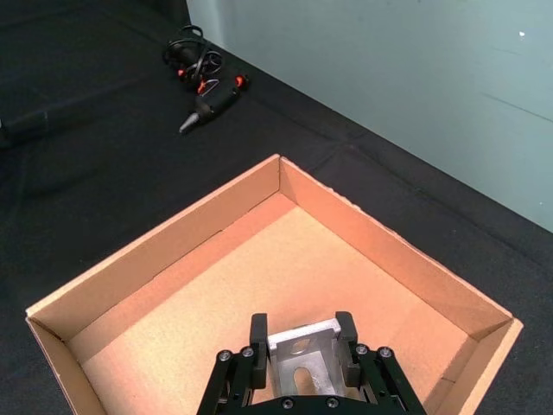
The box floor at x=260, y=286 is how far from the camera in mm?
Answer: 246
What depth does the camera see the silver angle iron at x=301, y=360 at in mm?
Answer: 159
When you look at this picture and think about how far things are from the camera, which would you say is nearer, the point at x=474, y=203 or the point at x=484, y=268?
Answer: point at x=484, y=268
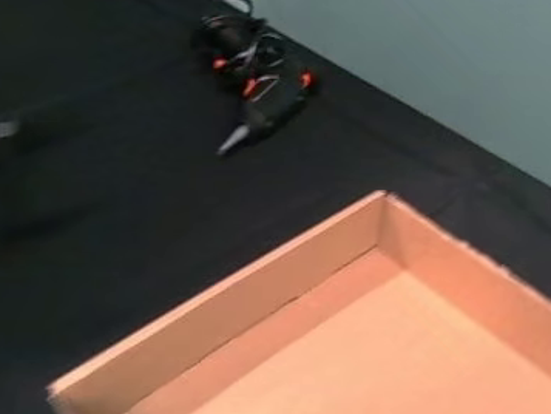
The box floor at x=295, y=403 is how far from the camera in mm?
Answer: 281
What depth does the camera see the point at x=334, y=352 at in mm?
Answer: 305
When you look at this picture and think about how far things are from the camera, which would you say is nearer, the point at x=334, y=14 or the point at x=110, y=61?
Answer: point at x=110, y=61
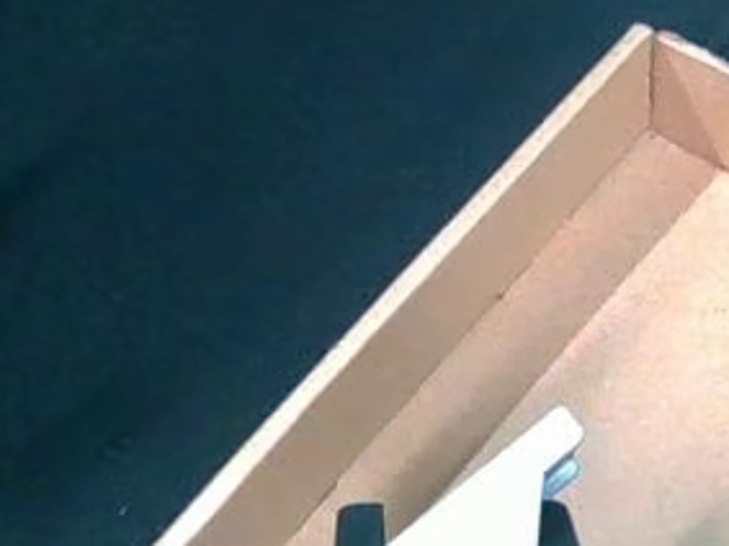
The point at x=300, y=148 is how far from the camera in mm?
Answer: 305
What depth does the camera see the point at x=449, y=57 at in mm?
Answer: 310
When you look at this picture and think about how far things are from the camera, which would you say is nearer, the point at x=3, y=269 or the point at x=19, y=3?
Answer: point at x=3, y=269
